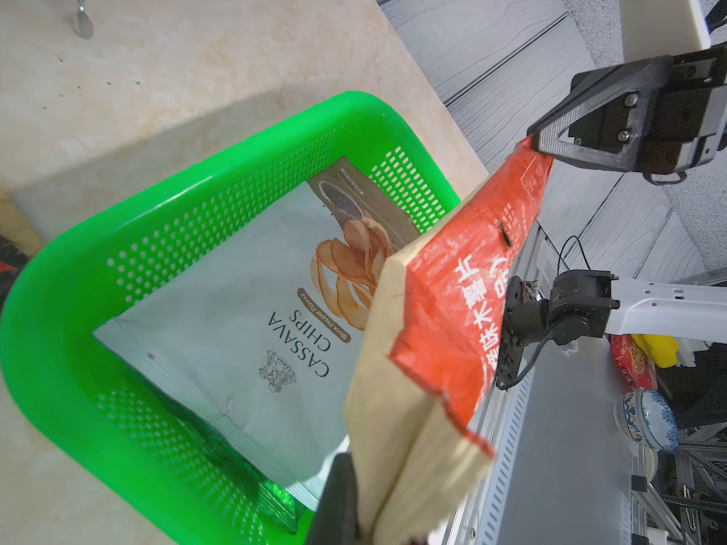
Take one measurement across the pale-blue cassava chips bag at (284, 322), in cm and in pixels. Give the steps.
Actual size: about 25.6 cm
Opposite edges: (205, 420), (387, 196)
Size in the image = sqrt((387 - 205)^2 + (420 - 196)^2) = 289 px
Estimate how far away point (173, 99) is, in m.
0.296
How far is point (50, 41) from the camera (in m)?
0.250
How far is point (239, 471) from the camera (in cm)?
21.4
